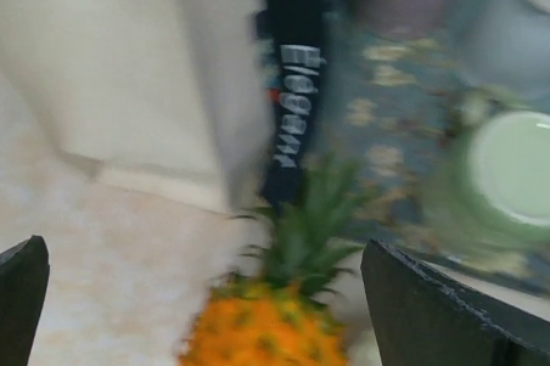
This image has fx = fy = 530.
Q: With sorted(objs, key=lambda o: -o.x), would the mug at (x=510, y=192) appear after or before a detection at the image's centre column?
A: before
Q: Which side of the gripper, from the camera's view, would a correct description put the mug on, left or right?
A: right
